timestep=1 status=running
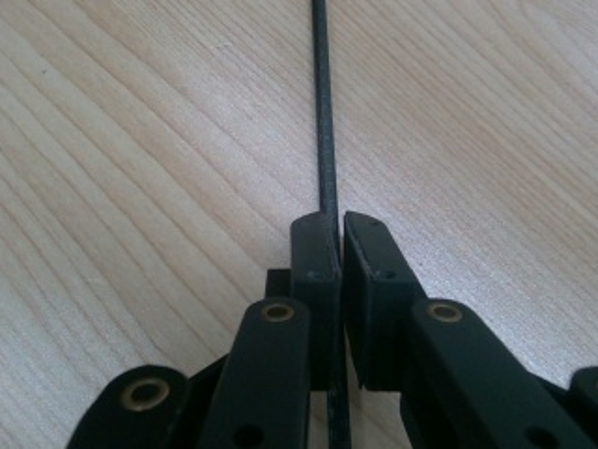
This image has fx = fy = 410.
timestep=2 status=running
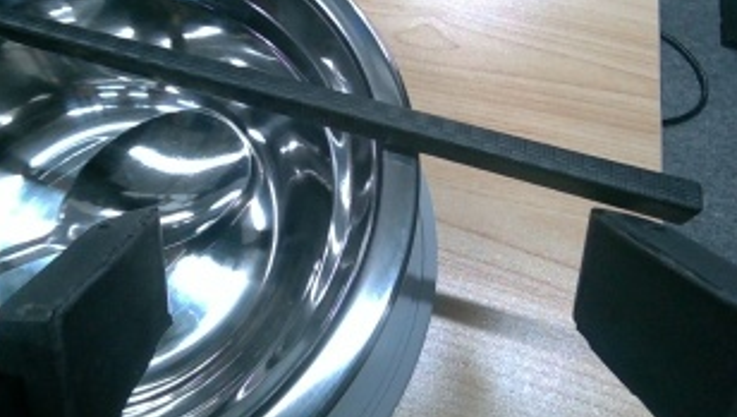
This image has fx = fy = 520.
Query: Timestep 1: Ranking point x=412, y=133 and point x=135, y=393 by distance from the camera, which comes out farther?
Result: point x=412, y=133
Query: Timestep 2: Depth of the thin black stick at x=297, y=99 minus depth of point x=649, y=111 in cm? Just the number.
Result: -8.3
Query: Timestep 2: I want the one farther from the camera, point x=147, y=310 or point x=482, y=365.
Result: point x=482, y=365
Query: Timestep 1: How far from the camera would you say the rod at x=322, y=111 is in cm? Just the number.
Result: 12.6
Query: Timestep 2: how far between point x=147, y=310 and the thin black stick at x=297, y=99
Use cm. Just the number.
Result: 4.3
